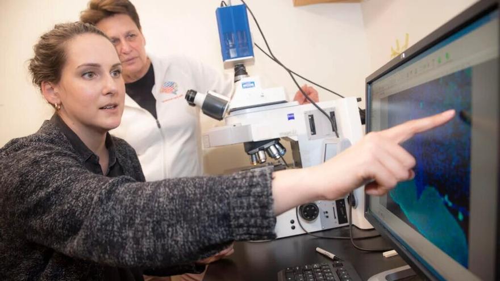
Distance from camera to point (228, 184): does it exceed 40 cm? Yep.
Report the depth value at the binocular eyepiece tube at (209, 103). 103.8 cm.
Compute the depth of the microscope at (279, 126) in camera coordinates. 104.7 cm.
Distance, the binocular eyepiece tube at (209, 103) to the microscope at (279, 126)? 20.6 cm.
Work out how far point (228, 184) is from point (11, 236). 58.2 cm.
What is the distance between point (84, 112) and point (223, 198), measured point to point? 57.3 cm.
What depth would a depth sensor at the camera report for point (11, 236)? 83.2 cm.
